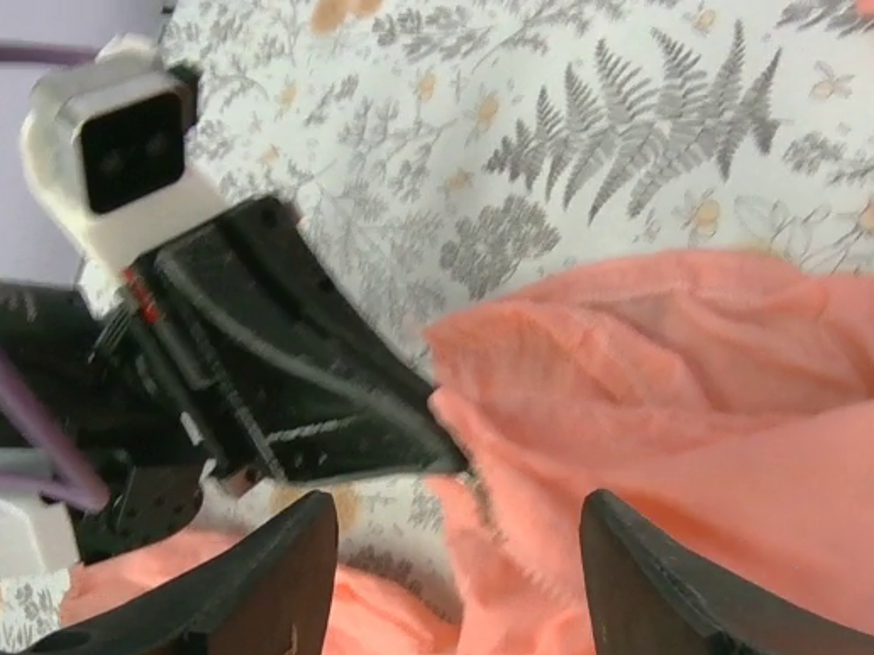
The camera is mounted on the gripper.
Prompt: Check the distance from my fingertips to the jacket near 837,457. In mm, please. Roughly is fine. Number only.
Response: 147

